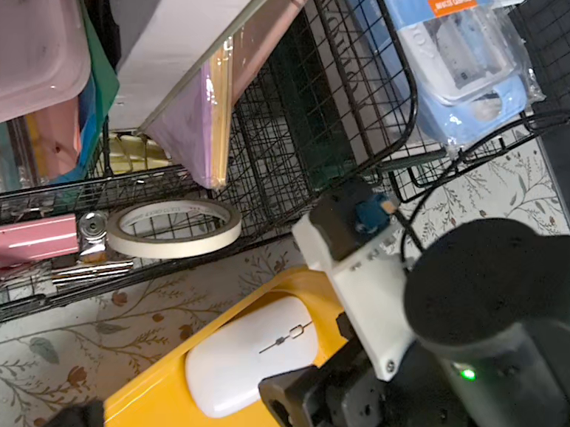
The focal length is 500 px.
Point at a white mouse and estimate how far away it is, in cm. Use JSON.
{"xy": [261, 345], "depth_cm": 37.5}
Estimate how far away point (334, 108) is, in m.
0.33
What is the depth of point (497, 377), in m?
0.15
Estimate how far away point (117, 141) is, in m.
0.37
